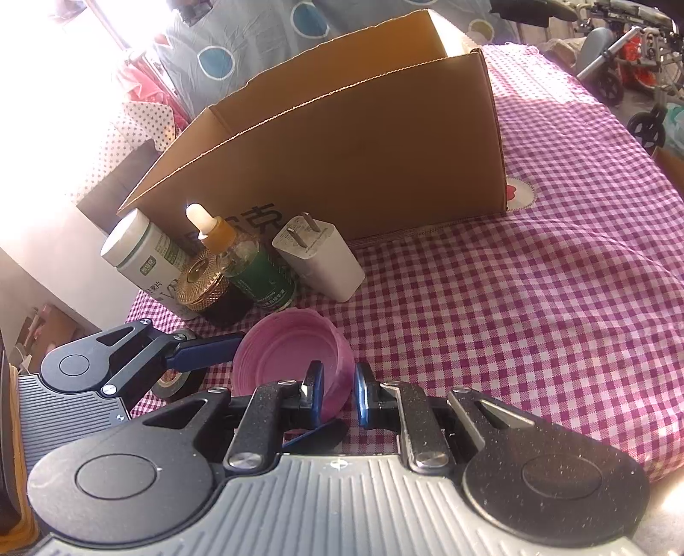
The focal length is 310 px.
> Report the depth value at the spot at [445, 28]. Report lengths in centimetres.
It's roughly 16 cm from the lens.
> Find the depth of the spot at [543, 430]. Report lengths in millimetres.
I'd estimate 58 mm.
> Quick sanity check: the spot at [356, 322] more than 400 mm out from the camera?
no
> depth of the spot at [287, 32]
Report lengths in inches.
Its depth is about 42 in.
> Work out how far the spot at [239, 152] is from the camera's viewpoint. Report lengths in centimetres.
17 cm from the camera.
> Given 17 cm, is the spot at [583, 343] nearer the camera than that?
yes
